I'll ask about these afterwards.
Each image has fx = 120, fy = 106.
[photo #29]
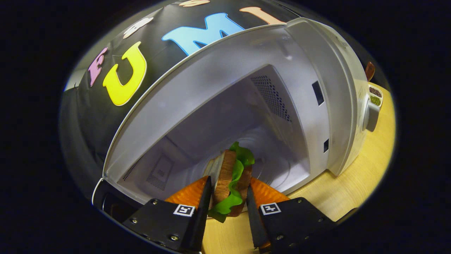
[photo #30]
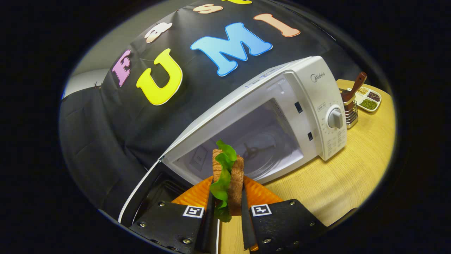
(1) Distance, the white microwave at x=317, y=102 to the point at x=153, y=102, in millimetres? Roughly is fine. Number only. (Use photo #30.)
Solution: 685
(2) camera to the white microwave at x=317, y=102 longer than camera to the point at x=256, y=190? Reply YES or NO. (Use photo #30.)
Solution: YES
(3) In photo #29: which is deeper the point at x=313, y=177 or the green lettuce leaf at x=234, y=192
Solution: point at x=313, y=177
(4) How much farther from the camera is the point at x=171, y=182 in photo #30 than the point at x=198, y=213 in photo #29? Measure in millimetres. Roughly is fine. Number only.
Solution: 143
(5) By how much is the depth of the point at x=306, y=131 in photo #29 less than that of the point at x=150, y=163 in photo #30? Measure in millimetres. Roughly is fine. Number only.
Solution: 610
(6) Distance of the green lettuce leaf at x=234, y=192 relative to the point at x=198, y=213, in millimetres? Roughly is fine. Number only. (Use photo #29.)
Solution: 45
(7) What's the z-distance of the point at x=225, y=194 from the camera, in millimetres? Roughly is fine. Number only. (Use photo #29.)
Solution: 96
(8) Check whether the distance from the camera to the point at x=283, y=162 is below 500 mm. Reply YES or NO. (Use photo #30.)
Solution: YES
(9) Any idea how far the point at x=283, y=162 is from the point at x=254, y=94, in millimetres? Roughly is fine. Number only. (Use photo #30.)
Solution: 202
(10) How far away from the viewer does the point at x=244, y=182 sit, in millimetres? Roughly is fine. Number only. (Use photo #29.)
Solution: 111
